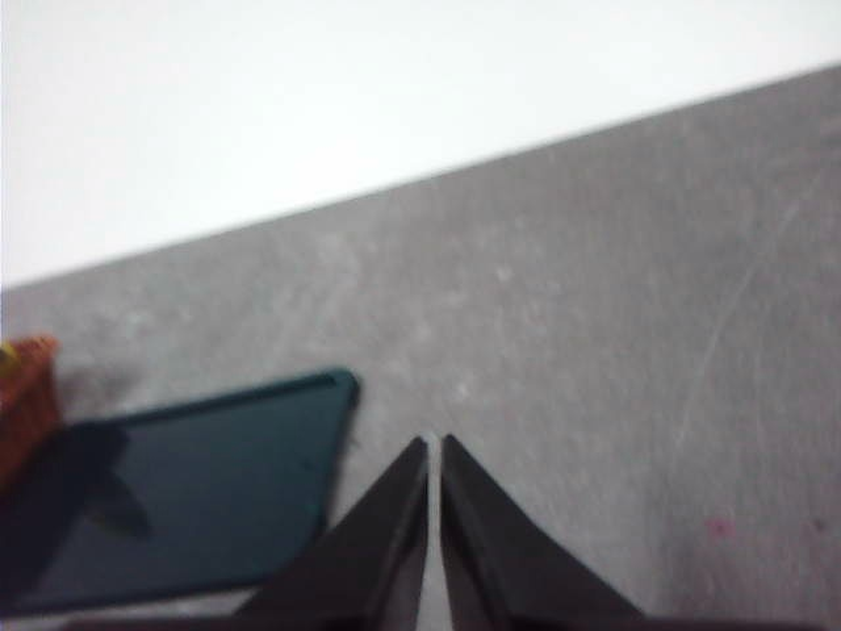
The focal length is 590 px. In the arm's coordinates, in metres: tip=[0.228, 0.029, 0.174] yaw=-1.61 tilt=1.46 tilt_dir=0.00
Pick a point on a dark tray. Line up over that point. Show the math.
Dark tray: pixel (199, 488)
Where the gripper would land: below the image
Offset right in the image: about -0.200 m
Offset up in the image: about 0.183 m
Image right, in the arm's axes = (cos(yaw), sin(yaw)) = (cos(-1.61), sin(-1.61)) = (-0.039, -0.999)
Image up, in the arm's axes = (-sin(yaw), cos(yaw)) = (0.999, -0.039)
Move = offset right * image right + offset up * image up = -0.200 * (-0.039, -0.999) + 0.183 * (0.999, -0.039) = (0.191, 0.193) m
Target = tip + move = (0.228, 0.029) + (0.191, 0.193) = (0.419, 0.222) m
Length of the move = sqrt(0.191^2 + 0.193^2) = 0.272 m
Lined up before moving (within 0.02 m)? 0.272 >= 0.02, so no
